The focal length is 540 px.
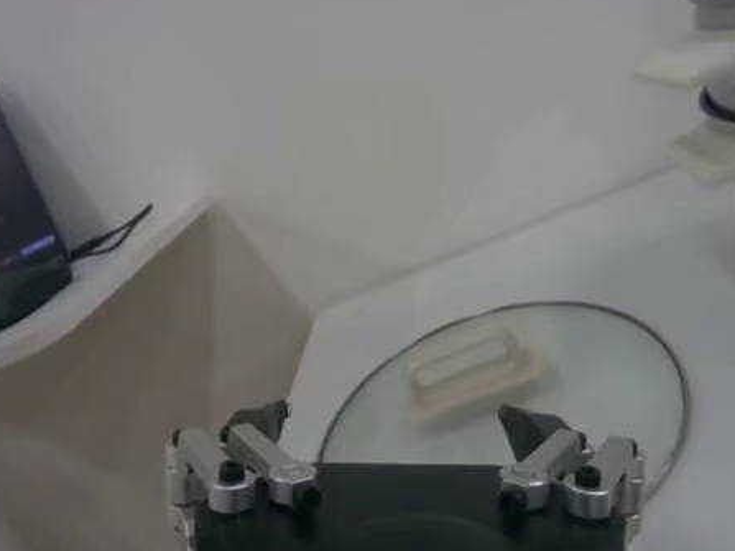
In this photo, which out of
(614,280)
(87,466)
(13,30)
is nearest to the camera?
(614,280)

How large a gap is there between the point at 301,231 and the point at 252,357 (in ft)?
0.672

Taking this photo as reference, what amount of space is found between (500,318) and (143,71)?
492mm

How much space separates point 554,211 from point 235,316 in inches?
17.33

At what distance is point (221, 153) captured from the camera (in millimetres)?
663

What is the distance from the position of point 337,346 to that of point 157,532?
570 millimetres

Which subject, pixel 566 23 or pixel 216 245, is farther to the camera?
pixel 216 245

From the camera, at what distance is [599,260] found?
52.3 cm

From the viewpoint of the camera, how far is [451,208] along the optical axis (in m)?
0.667

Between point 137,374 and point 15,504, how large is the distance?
1.228 ft

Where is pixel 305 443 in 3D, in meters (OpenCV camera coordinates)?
(-0.055, 0.147, 0.472)

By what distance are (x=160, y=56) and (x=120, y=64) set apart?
0.050 metres

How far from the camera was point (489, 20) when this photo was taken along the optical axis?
22.89 inches

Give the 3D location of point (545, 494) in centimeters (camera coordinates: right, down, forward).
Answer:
(4.9, 6.0, 14.8)

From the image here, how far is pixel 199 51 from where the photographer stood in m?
0.619

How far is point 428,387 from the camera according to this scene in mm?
392

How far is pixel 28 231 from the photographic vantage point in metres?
0.665

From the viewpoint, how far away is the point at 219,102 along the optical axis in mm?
639

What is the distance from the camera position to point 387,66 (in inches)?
23.96

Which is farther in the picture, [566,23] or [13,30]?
[13,30]

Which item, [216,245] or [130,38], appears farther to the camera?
[216,245]

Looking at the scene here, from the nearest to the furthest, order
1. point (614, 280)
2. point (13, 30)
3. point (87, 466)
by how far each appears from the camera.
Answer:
point (614, 280), point (13, 30), point (87, 466)

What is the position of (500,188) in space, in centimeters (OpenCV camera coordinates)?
(16.1, -10.5, 65.2)
